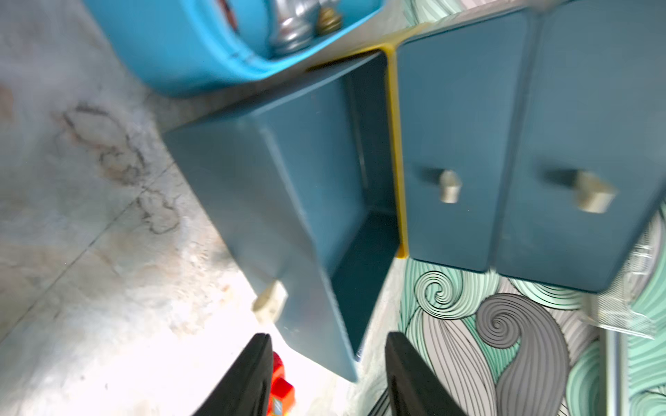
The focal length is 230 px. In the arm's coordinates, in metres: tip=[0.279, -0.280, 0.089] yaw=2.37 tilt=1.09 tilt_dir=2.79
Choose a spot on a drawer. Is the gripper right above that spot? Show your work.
Drawer: pixel (461, 65)
Going straight down, the gripper lands at: (204, 297)
Offset right in the image ~ 0.091 m
Offset up in the image ~ 0.127 m
Image right, in the arm's axes = (cos(yaw), sin(yaw)) = (cos(2.37), sin(2.37)) = (-0.717, 0.697)
Image up, in the arm's axes = (-sin(yaw), cos(yaw)) = (-0.697, -0.717)
Move = offset right * image right + offset up * image up = 0.091 * (-0.717, 0.697) + 0.127 * (-0.697, -0.717) = (-0.154, -0.028) m
Target = tip + move = (0.279, -0.280) + (-0.154, -0.028) = (0.125, -0.308) m
Length of the move = sqrt((-0.154)**2 + (-0.028)**2) = 0.157 m
Lined up (within 0.02 m)? 0.157 >= 0.02, so no
